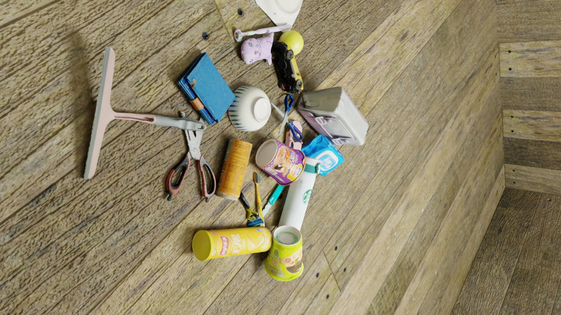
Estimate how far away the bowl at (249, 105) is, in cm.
100.1
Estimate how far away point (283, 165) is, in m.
1.022
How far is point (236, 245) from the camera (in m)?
0.974
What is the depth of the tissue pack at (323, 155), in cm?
122.3
